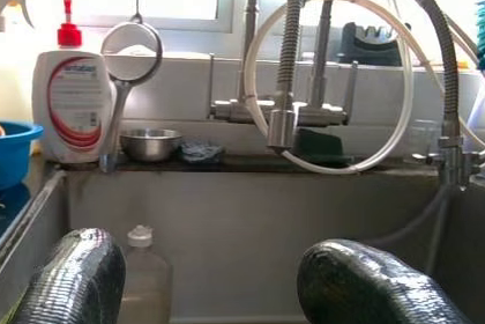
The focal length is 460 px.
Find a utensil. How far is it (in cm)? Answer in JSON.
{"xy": [146, 146], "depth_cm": 58.8}
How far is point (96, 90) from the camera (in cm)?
56.4
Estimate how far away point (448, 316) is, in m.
0.063
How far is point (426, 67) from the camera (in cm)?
58.4
